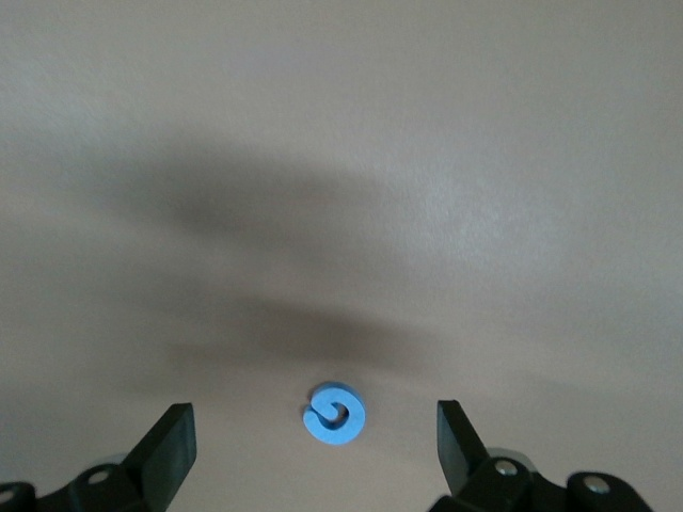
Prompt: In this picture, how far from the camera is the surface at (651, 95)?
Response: 19.8 centimeters

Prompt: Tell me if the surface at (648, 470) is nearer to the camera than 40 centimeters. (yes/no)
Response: Yes

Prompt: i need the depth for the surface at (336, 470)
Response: 22.7 centimeters

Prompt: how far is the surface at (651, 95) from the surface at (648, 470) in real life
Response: 19.9 centimeters

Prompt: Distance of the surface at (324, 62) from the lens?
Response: 19.6 centimeters

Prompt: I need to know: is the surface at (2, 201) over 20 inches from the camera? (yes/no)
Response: No

